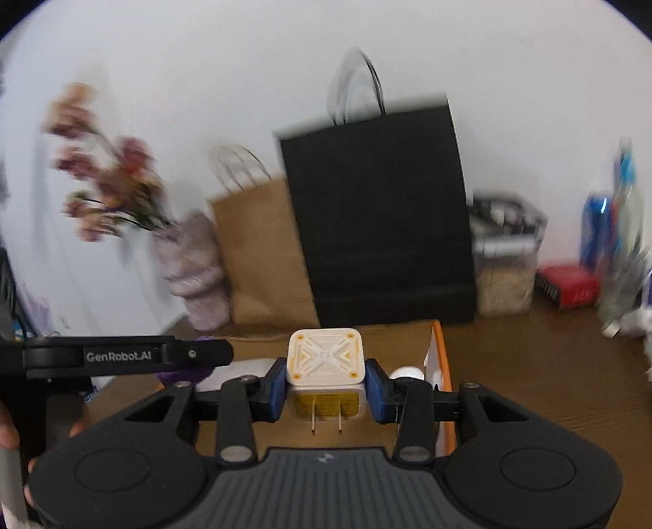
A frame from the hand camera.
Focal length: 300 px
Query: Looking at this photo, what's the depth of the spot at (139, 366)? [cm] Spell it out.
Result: twelve centimetres
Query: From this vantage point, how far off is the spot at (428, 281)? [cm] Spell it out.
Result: forty-three centimetres
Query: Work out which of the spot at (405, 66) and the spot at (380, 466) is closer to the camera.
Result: the spot at (380, 466)
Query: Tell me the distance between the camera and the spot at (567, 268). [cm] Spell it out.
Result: forty-two centimetres
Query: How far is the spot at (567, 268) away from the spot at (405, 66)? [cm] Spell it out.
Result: forty-five centimetres
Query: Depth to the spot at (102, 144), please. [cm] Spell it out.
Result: sixty-two centimetres
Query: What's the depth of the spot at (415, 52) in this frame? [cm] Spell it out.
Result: thirty-six centimetres
